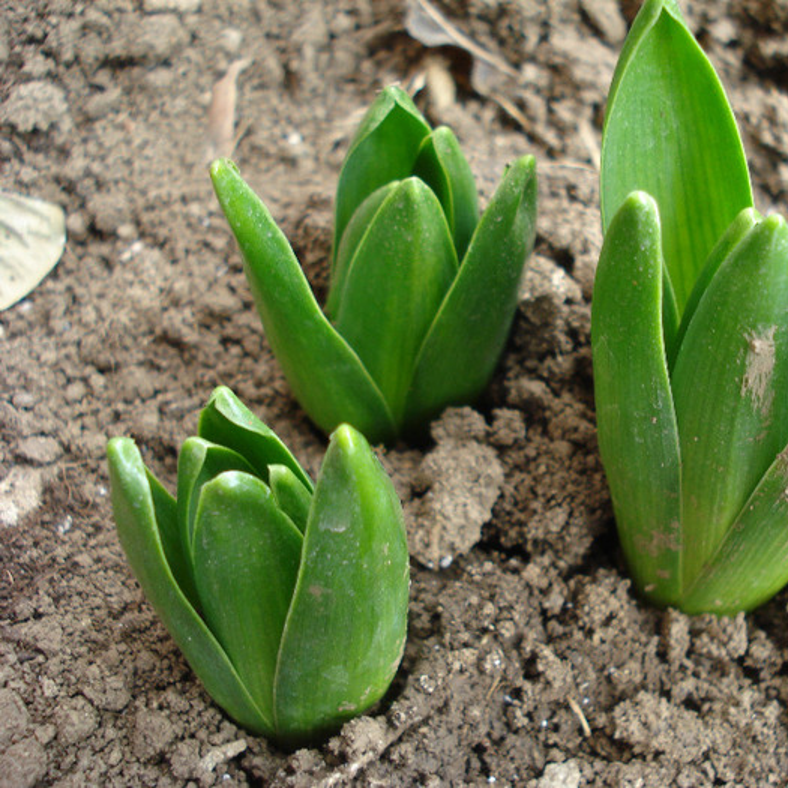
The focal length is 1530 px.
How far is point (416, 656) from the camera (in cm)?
26.7
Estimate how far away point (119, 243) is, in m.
0.329
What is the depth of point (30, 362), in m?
0.306
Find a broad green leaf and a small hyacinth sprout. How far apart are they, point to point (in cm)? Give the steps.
Broad green leaf: pixel (637, 400), depth ≈ 24.2 cm
Small hyacinth sprout: pixel (272, 571), depth ≈ 23.5 cm
Offset in the image plane ≈ 6.2 cm
Depth offset = 24.2 − 23.5 = 0.7 cm
Straight-line distance = √(offset in the image plane² + depth offset²) = √(6.2² + 0.7²) = 6.2 cm
